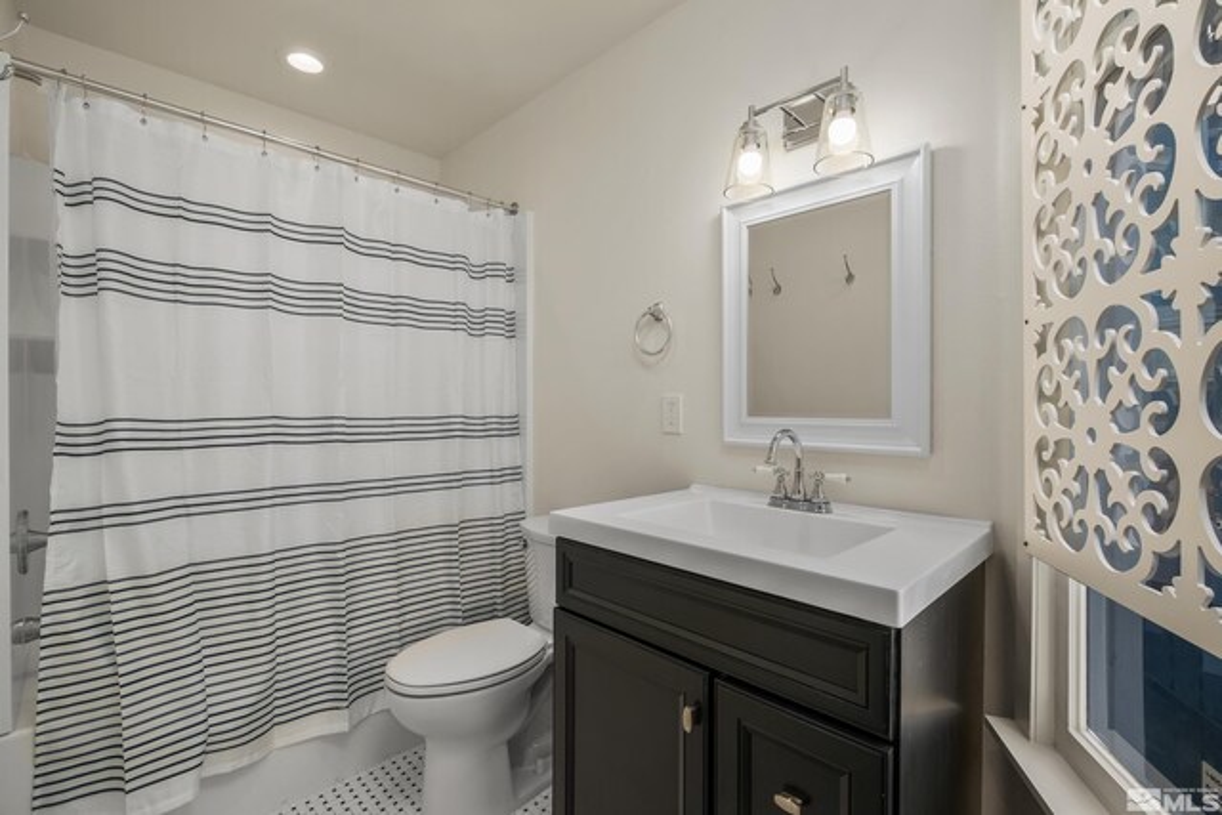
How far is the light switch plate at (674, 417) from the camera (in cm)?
176.4
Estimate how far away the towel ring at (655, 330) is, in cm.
181.7
